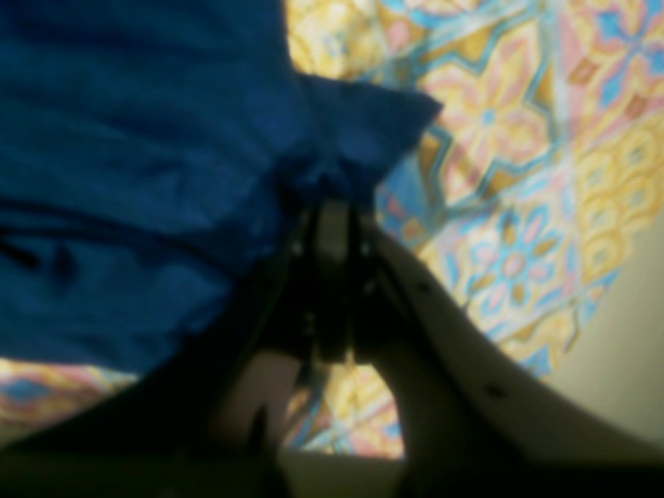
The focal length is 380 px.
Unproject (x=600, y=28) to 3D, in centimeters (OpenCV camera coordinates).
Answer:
(13.4, -11.0, 18.4)

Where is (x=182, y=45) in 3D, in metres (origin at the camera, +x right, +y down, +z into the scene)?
(-0.056, -0.076, 0.142)

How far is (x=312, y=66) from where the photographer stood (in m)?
0.156

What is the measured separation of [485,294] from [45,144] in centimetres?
22.7

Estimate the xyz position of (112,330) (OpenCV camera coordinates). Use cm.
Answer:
(-9.8, 3.7, 17.1)

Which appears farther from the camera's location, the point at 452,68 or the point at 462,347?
the point at 452,68

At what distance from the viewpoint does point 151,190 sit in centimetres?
15.7

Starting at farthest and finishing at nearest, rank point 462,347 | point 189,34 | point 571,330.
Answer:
point 571,330
point 189,34
point 462,347

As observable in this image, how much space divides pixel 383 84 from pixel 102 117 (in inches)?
4.46

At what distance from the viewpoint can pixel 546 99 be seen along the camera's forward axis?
0.623ft

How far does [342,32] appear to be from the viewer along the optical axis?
0.506 feet

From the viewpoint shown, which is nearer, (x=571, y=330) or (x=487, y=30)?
(x=487, y=30)

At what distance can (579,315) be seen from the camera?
260mm

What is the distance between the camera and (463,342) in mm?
66

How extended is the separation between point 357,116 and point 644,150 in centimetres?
18.6

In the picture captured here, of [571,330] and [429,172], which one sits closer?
[429,172]

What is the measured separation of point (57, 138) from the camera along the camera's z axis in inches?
5.62

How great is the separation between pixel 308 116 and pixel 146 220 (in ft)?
0.265

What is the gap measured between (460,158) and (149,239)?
151 millimetres

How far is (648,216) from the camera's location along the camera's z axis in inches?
9.54

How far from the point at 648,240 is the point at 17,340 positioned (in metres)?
0.362

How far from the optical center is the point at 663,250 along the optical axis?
0.852 ft

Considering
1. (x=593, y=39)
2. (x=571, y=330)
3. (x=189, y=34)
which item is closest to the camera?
(x=189, y=34)
